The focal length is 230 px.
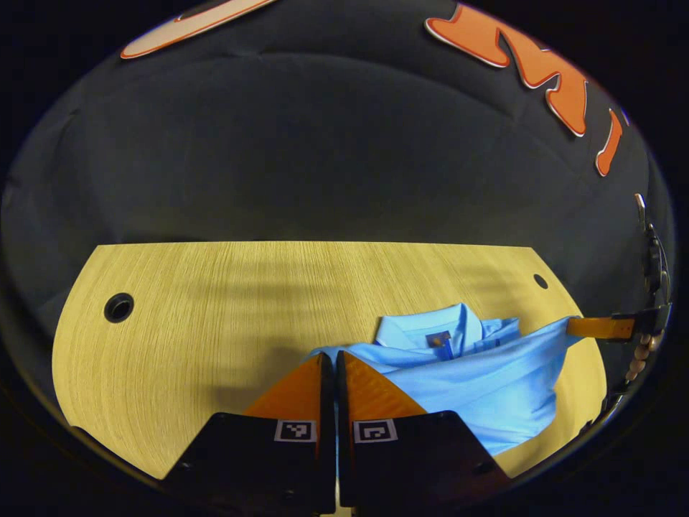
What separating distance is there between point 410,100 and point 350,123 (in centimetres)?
7.1

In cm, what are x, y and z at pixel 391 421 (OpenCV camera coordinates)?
(1.8, 6.6, 6.1)

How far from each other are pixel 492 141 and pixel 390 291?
0.930 feet

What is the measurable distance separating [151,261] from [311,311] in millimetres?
278

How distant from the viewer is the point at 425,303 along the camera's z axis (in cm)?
31.5

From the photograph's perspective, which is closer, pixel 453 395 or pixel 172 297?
pixel 453 395

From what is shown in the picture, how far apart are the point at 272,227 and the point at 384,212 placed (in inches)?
6.51

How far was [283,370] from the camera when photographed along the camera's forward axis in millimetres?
205

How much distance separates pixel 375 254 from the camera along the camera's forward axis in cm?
38.1

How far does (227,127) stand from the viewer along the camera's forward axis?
6.95 inches

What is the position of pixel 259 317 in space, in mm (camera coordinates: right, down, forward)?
(-100, 79, 249)

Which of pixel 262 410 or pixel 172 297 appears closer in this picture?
pixel 262 410

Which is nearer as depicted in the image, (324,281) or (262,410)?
(262,410)

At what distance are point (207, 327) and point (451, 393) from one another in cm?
28.7

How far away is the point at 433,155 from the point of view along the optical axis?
9.49 inches

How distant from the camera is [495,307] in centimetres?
33.0

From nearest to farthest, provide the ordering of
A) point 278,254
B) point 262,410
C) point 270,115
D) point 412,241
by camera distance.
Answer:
point 262,410
point 270,115
point 278,254
point 412,241

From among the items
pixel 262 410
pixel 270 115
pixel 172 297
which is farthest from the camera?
pixel 172 297

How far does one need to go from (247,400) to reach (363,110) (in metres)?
0.34

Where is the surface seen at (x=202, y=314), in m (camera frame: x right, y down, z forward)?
(-0.171, 0.077, 0.232)

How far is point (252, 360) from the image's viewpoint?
0.673 ft

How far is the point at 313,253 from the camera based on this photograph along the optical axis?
1.159 feet

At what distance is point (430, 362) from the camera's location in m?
0.23
